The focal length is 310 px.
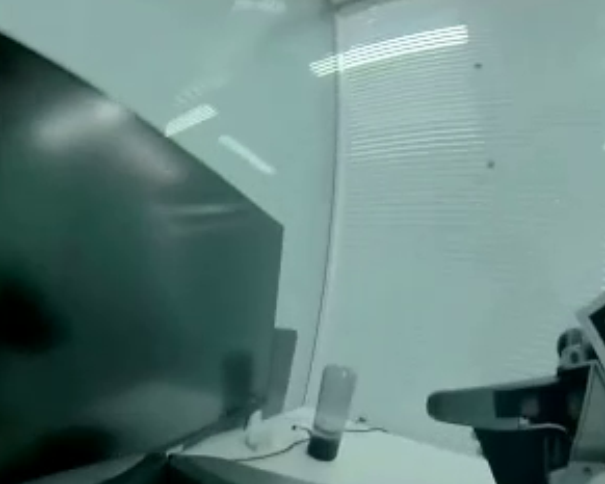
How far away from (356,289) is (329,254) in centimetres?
15.1

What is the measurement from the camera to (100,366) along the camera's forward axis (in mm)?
211

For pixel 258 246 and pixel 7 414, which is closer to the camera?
pixel 7 414

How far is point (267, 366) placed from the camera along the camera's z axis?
0.592 m

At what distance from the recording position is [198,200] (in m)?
0.368

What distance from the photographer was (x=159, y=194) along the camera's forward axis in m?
0.299

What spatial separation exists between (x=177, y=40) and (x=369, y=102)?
0.801 m

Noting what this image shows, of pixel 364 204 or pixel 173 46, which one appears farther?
pixel 364 204

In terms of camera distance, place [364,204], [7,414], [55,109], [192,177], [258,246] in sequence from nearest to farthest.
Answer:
[7,414] → [55,109] → [192,177] → [258,246] → [364,204]

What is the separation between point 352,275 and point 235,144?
59.9 centimetres

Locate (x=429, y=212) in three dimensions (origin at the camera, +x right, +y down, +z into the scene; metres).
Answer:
(0.393, -0.094, 1.046)

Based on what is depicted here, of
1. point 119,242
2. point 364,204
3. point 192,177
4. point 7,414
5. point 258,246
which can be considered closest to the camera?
point 7,414

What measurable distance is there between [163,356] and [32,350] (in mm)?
155

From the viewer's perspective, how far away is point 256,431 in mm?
650

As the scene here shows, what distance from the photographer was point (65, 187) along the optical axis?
0.624 ft

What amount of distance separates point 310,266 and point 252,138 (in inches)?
17.56

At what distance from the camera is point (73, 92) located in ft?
0.658

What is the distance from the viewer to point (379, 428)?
2.907 feet

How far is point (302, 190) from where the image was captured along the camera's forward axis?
990mm

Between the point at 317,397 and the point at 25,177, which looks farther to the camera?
the point at 317,397

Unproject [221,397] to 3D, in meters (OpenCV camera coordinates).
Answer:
(-0.106, 0.228, 0.416)

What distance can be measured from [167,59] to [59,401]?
61.7 centimetres

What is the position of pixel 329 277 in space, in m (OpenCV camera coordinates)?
(0.094, 0.119, 1.125)
